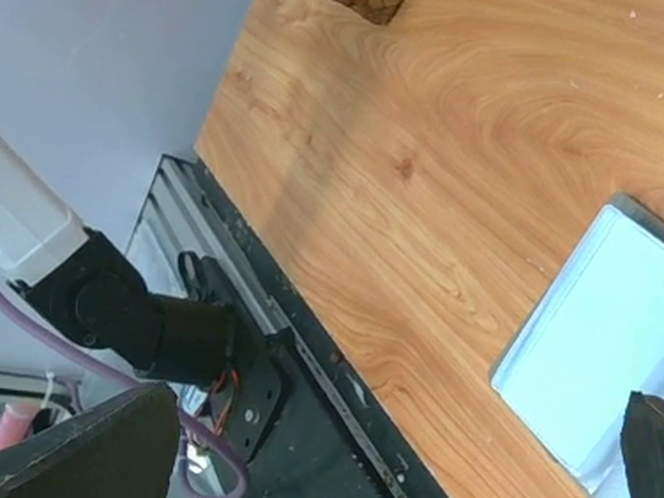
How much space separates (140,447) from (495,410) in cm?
24.3

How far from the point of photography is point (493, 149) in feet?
1.290

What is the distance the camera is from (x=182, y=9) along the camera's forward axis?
2.521 ft

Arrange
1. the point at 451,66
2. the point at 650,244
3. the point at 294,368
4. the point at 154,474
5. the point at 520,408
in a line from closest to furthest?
the point at 154,474 < the point at 650,244 < the point at 520,408 < the point at 451,66 < the point at 294,368

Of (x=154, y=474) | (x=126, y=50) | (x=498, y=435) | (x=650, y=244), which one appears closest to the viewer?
(x=154, y=474)

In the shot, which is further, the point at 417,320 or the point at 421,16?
the point at 421,16

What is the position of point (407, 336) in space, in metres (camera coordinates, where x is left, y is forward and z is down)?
(-0.043, 0.418, 0.049)

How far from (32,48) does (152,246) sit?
20.7cm

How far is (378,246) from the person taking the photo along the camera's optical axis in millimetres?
462

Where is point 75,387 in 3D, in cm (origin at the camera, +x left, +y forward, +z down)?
(28.8, 89.0, 15.9)

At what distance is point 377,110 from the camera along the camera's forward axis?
50.1 centimetres

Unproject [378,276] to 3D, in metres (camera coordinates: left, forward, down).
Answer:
(-0.029, 0.454, 0.017)

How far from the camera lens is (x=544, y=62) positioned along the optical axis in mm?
376

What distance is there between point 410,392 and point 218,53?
19.89 inches

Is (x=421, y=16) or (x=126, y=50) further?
(x=126, y=50)

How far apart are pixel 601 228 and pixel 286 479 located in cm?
28.1

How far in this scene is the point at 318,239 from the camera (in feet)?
1.721

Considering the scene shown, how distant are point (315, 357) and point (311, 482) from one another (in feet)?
0.266

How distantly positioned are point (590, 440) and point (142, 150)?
63.6 cm

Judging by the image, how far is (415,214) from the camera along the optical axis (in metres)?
0.436

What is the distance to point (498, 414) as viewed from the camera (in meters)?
0.344

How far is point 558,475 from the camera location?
0.306 m

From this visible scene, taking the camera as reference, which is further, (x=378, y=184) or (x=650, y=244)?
(x=378, y=184)
